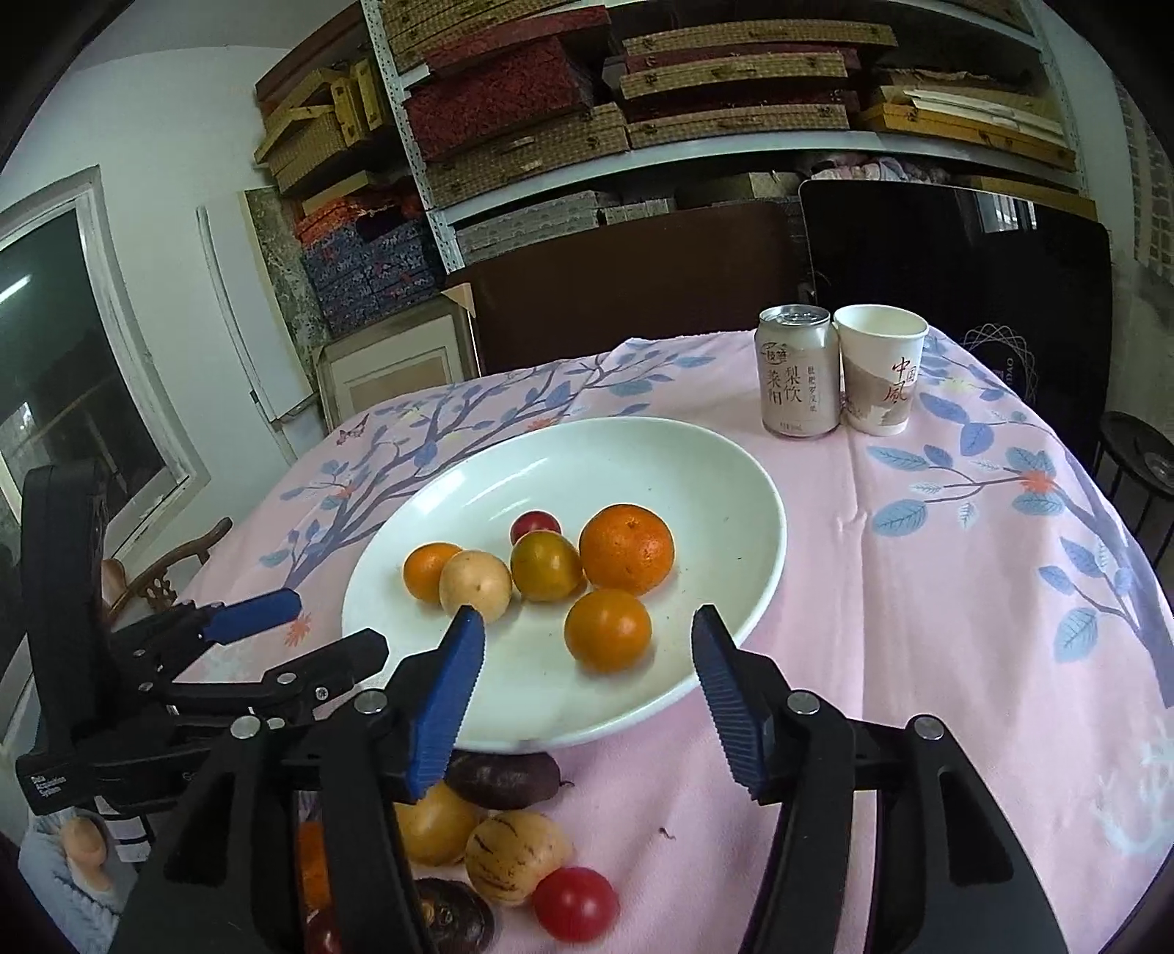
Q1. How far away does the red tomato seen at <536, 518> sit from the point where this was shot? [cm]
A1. roughly 26.4 centimeters

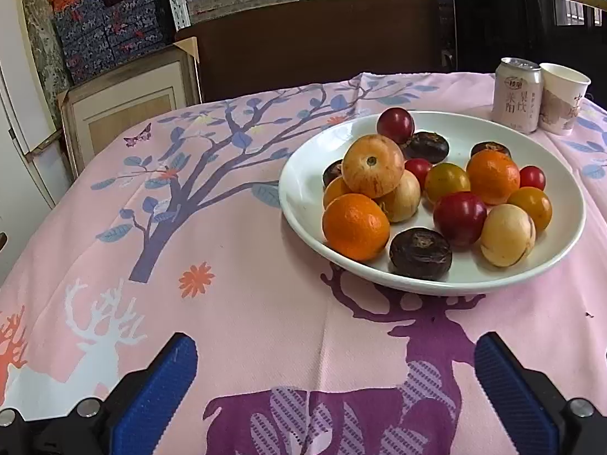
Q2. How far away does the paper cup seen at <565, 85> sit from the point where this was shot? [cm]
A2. roughly 31.6 centimeters

